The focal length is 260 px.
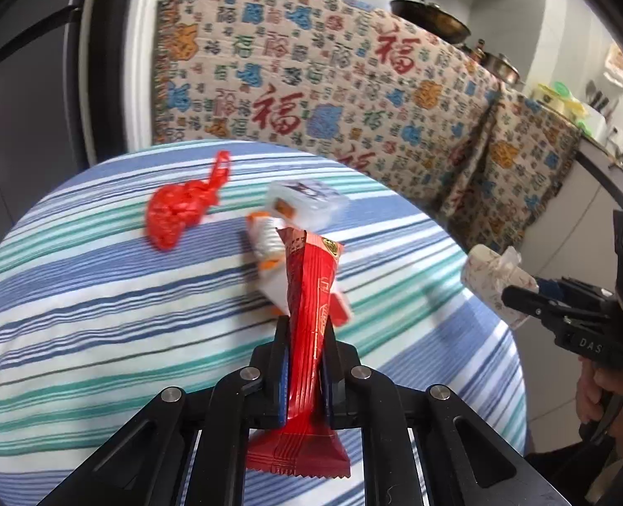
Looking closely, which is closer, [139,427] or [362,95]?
[139,427]

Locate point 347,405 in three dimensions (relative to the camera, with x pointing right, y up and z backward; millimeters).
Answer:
(12, -47, -70)

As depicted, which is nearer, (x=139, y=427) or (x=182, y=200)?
(x=139, y=427)

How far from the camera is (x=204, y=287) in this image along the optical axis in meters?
0.199

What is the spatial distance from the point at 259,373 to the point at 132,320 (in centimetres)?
14.6

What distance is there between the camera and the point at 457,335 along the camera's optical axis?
0.746 ft

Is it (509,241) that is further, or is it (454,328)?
(509,241)

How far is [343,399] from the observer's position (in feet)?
0.236

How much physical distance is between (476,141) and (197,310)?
91.6 centimetres

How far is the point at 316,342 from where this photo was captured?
97 mm

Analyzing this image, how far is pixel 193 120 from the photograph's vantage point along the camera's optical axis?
495mm

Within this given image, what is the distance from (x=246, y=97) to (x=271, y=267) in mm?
491

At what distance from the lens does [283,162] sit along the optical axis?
0.393m

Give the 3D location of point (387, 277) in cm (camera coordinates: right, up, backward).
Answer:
(8.0, -2.6, -26.3)

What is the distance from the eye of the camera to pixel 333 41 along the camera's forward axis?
1.391 feet

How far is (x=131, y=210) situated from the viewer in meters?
0.237

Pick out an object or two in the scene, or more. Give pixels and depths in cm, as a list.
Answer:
- red wrapper (308, 315): 10.3 cm
- striped tablecloth (96, 315): 14.8 cm

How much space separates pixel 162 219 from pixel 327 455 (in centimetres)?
21.4
